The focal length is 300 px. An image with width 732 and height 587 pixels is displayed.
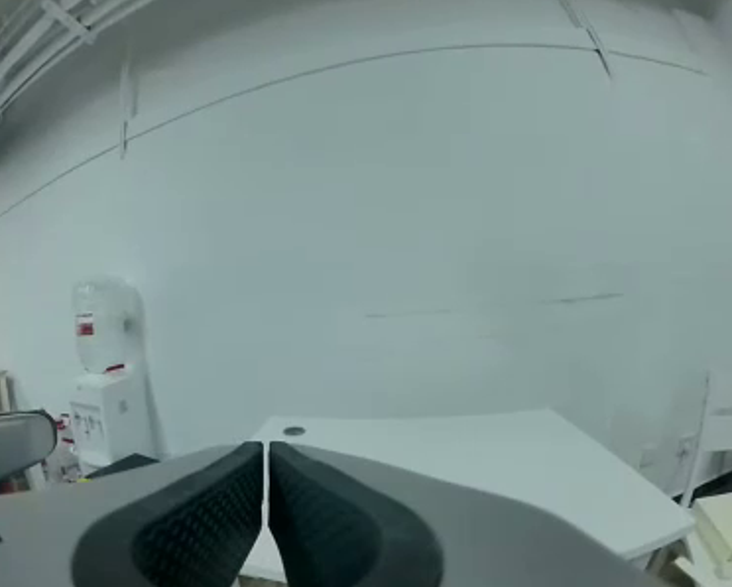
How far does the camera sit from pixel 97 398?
34.51 inches

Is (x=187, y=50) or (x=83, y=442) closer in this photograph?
(x=83, y=442)

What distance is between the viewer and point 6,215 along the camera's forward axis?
1.22 meters

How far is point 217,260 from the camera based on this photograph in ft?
3.78

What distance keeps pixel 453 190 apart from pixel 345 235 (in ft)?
1.43

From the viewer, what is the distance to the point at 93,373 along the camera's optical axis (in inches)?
37.47

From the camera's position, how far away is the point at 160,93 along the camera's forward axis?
3.837 ft

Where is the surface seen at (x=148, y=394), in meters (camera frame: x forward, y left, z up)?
(1.165, 1.048, -0.525)

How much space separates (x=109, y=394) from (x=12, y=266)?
1694 mm

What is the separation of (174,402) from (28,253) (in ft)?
5.46

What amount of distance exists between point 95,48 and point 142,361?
230.5 cm

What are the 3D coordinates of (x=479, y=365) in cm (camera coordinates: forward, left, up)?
(111.0, -41.9, -25.5)

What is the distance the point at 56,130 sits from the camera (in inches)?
47.03

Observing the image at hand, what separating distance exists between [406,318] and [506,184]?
623 mm

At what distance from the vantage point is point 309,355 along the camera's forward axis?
1136mm

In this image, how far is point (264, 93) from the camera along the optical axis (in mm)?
1143

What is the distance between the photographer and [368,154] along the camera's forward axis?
1126 mm

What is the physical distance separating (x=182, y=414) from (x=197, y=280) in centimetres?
66.0

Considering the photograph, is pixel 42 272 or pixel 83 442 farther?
pixel 42 272

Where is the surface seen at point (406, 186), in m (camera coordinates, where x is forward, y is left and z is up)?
(1.121, -0.162, 0.396)
